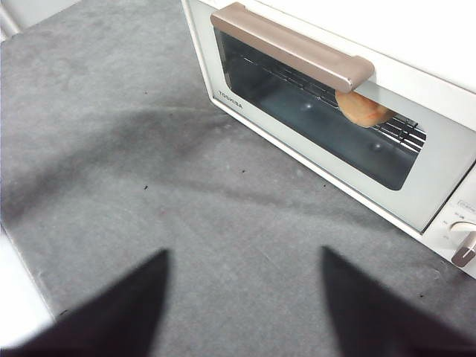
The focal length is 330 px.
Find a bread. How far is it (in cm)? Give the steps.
Position in the image: (359, 109)
Edge pixels: (335, 98), (382, 121)
Apparent span = √((382 − 335)² + (121 − 98)²) = 52 px
Actual span ≈ 5.1 cm
Depth = focal length × actual span ÷ apparent span = 330 × 5.1 ÷ 52 = 32.4 cm
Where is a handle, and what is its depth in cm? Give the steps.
Position in the image: (341, 71)
Edge pixels: (283, 63), (297, 33)
Apparent span = √((297 − 283)² + (63 − 33)²) = 33 px
Actual span ≈ 2.4 cm
Depth = focal length × actual span ÷ apparent span = 330 × 2.4 ÷ 33 = 24.0 cm
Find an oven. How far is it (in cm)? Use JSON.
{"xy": [270, 47], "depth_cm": 25.8}
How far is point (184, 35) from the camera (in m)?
0.592
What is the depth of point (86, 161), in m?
0.457
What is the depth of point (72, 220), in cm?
40.8
